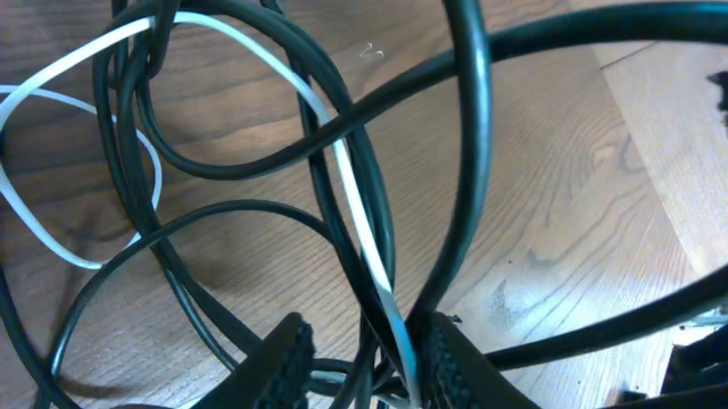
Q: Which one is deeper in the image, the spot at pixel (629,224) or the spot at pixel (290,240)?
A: spot at pixel (629,224)
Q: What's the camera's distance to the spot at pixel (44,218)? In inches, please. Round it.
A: 6
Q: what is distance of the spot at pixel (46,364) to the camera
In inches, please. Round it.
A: 6
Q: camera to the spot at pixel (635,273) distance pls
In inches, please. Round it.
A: 20
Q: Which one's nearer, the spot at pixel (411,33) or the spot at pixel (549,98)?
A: spot at pixel (411,33)
